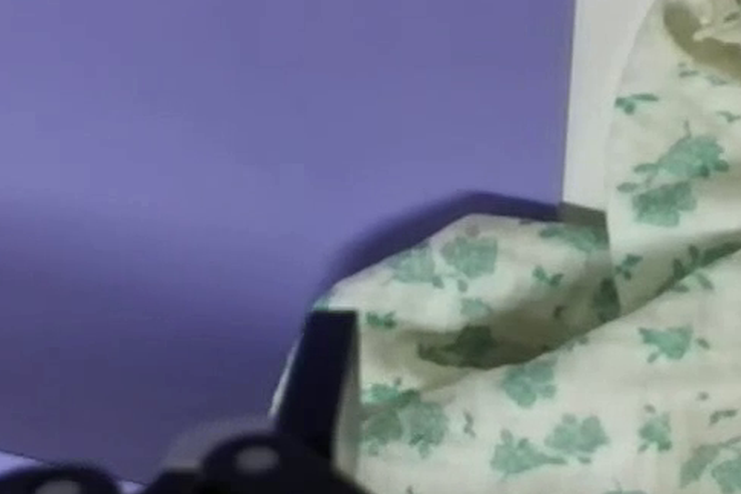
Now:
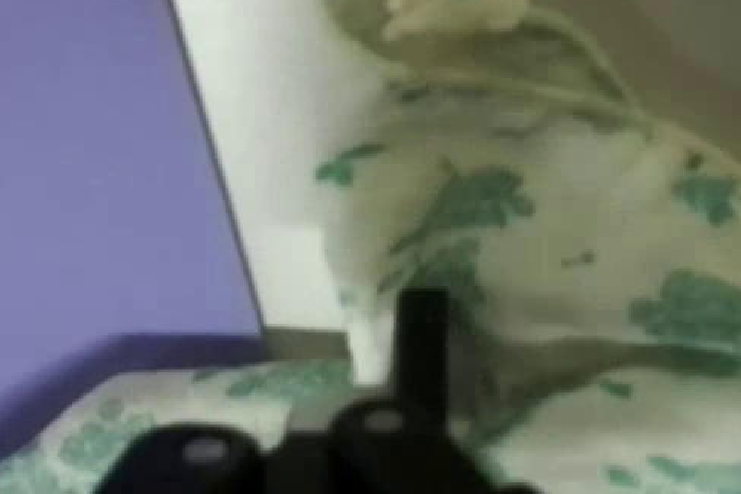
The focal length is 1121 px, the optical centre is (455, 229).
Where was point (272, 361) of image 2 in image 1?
[563, 222]
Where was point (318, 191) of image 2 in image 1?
[615, 115]
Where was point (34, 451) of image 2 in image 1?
[425, 248]
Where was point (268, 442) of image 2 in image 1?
[557, 266]
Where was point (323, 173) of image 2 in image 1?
[618, 103]
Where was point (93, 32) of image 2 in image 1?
[523, 5]
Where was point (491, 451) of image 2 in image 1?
[716, 271]
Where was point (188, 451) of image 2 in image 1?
on the gripper
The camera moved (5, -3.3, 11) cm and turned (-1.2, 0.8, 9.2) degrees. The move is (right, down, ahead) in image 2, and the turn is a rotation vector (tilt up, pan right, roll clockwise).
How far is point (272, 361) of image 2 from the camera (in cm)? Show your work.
Match in image 1: (563, 222)
Lens distortion: small
Corrected for the turn = (563, 222) rotated by (1.2, -0.8, -9.2) degrees = (543, 183)
Parallax in x = 543 - 272 = 271 px
Pixels from centre = 543 - 455 = 88 px
Depth = (focal length * move right - pixels from centre * move ahead) / parallax = (1121 * 5 - 88 * 11) / 271 = (5605 - 968) / 271 = 4637 / 271 = 17.1 cm
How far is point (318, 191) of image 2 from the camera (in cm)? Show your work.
Match in image 1: (615, 115)
Lens distortion: small
Corrected for the turn = (615, 115) rotated by (1.2, -0.8, -9.2) degrees = (577, 69)
Parallax in x = 577 - 318 = 259 px
Pixels from centre = 577 - 455 = 122 px
Depth = (focal length * move right - pixels from centre * move ahead) / parallax = (1121 * 5 - 122 * 11) / 259 = (5605 - 1342) / 259 = 4263 / 259 = 16.5 cm
